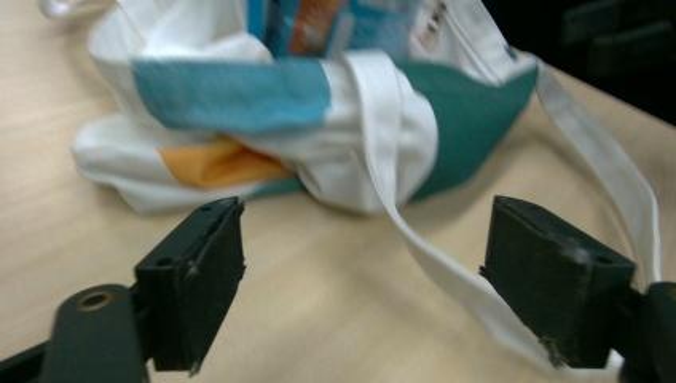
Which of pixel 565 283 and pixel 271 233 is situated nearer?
pixel 565 283

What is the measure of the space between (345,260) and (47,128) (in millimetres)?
194

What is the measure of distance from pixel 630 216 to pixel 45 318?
38.3 centimetres

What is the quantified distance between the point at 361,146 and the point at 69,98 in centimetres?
19.8

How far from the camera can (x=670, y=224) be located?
28.6 centimetres

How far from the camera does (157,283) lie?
0.06 m

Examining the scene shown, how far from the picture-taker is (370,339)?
0.16m

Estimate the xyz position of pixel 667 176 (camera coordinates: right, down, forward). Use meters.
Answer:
(0.320, -0.015, 0.335)

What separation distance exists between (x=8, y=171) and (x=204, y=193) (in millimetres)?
98

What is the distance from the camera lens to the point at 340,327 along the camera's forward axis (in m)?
0.16

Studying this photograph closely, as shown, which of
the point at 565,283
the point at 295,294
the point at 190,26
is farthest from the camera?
the point at 190,26

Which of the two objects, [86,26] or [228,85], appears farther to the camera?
[86,26]

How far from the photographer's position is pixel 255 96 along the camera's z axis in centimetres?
18.5

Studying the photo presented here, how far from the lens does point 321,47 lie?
22.6 cm

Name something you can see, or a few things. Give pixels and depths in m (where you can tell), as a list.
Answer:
- strap [445, 264]
- bag [239, 96]: 0.183 m

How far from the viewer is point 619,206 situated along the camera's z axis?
0.951 ft

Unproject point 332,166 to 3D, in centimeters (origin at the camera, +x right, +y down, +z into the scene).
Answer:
(-0.3, -1.5, 20.2)

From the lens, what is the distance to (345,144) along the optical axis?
19.5cm
